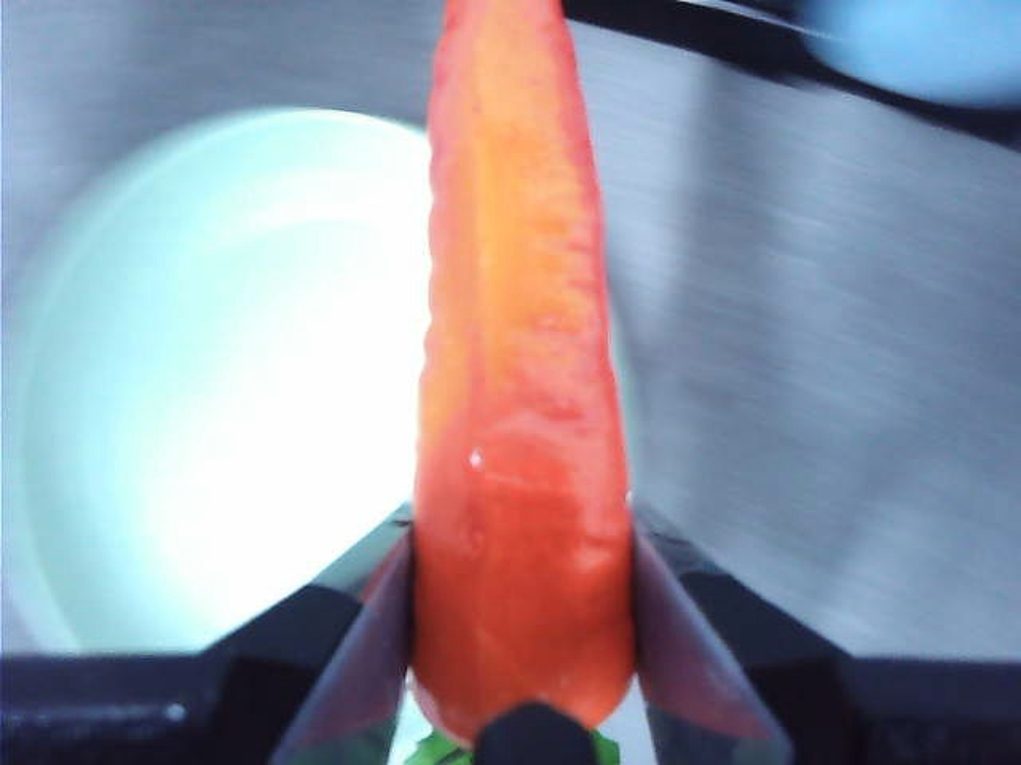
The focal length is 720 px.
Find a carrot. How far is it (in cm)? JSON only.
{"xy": [520, 400], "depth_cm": 10.5}
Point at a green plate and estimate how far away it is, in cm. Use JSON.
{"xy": [208, 367], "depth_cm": 24.6}
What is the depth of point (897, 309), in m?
0.213
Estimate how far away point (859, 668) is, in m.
0.063
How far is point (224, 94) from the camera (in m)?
0.260
